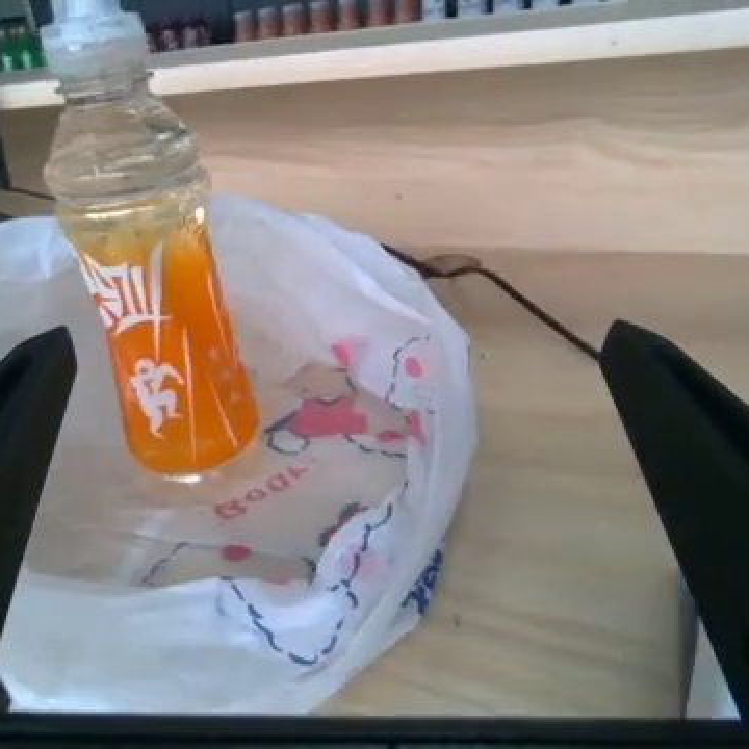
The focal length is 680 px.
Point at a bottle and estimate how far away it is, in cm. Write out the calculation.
Location: (157, 313)
Endpoints: (75, 257), (206, 217)
Apparent size = √((206 − 75)² + (257 − 217)²) = 137 px
True size ≈ 6.2 cm
Distance from the camera = focal length × true size ÷ apparent size = 680 × 6.2 ÷ 137 = 30.8 cm
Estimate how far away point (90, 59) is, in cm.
26.8
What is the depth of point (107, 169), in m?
0.281
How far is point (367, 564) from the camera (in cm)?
24.8
